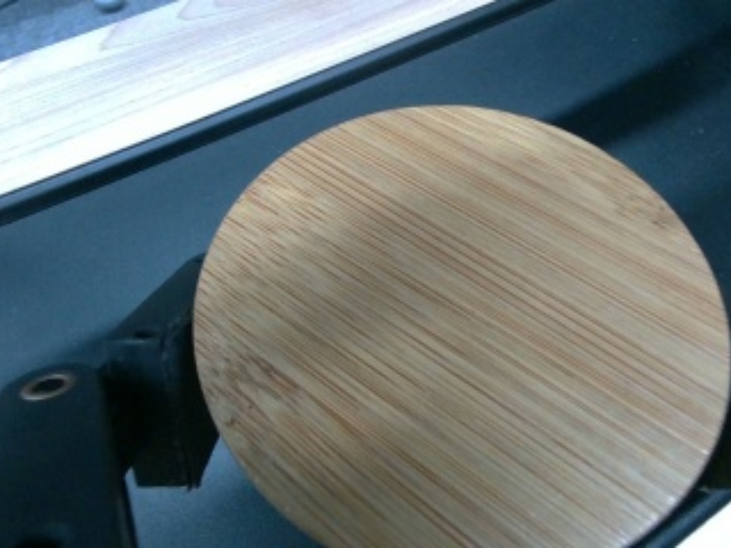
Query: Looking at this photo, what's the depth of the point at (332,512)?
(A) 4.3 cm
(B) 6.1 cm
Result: B
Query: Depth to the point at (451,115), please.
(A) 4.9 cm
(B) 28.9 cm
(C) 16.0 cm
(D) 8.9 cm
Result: D
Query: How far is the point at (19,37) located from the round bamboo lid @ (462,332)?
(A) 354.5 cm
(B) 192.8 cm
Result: B
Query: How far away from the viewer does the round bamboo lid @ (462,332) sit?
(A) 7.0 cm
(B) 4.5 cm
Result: A
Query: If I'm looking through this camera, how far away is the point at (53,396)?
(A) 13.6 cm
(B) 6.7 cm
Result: B
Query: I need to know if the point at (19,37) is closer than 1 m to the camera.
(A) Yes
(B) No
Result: B
